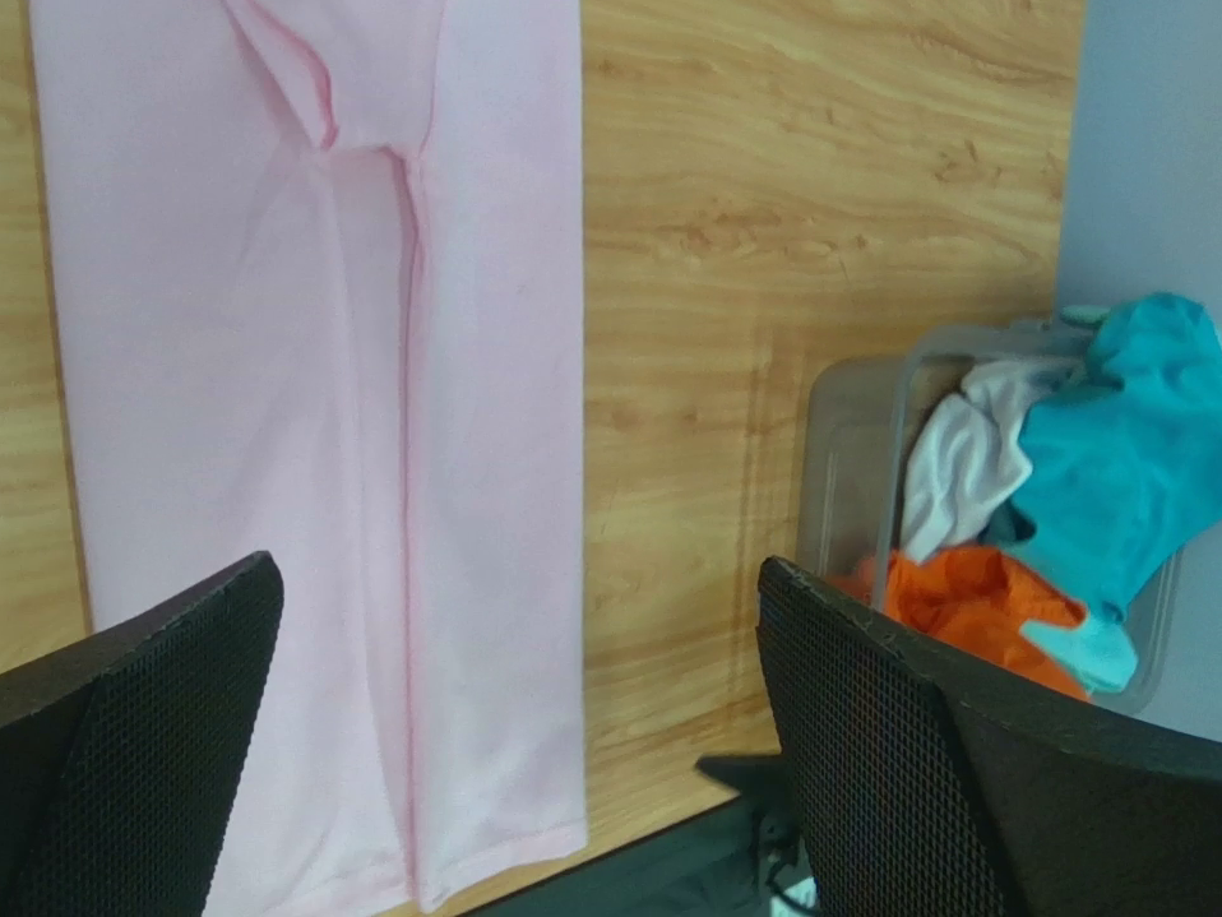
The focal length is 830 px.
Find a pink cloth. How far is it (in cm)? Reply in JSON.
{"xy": [313, 149], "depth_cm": 34.0}
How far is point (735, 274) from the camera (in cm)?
47.9
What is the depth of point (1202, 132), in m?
0.604
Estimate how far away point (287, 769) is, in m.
0.379
